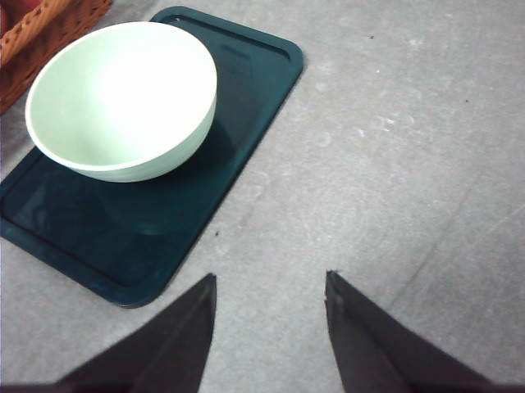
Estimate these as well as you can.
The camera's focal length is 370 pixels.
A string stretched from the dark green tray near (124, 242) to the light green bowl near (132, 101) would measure 0.121 m.
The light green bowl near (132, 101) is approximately 0.127 m in width.
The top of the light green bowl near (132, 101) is 0.066 m above the tabletop.
